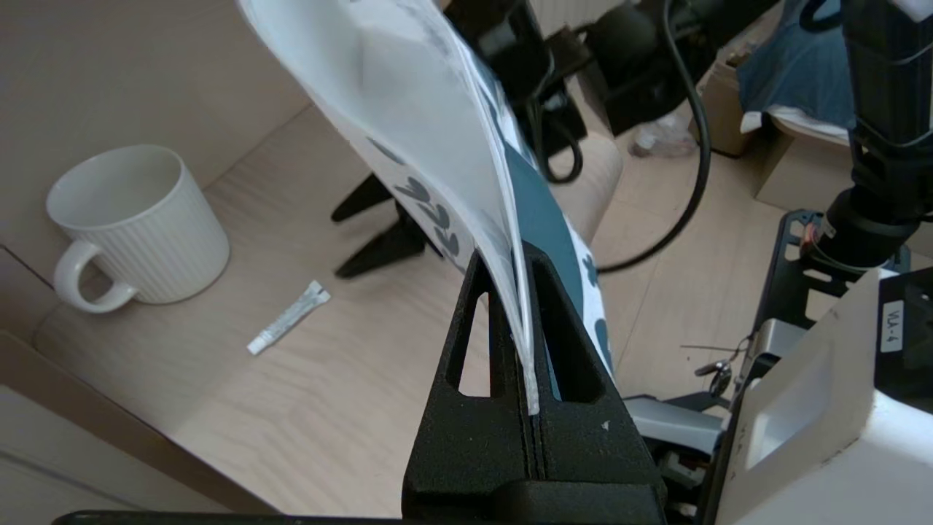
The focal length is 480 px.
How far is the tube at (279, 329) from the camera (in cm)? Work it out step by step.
True size ≈ 7.5 cm
Edge pixels: (253, 355), (323, 287)
Size in pixels = √((323 - 253)² + (355 - 287)²) = 98 px
Depth = focal length · true size / size in pixels = 480 · 7.5 / 98 = 36.7 cm
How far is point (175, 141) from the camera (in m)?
0.46
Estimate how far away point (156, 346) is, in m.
0.37
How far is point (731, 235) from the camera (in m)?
1.39
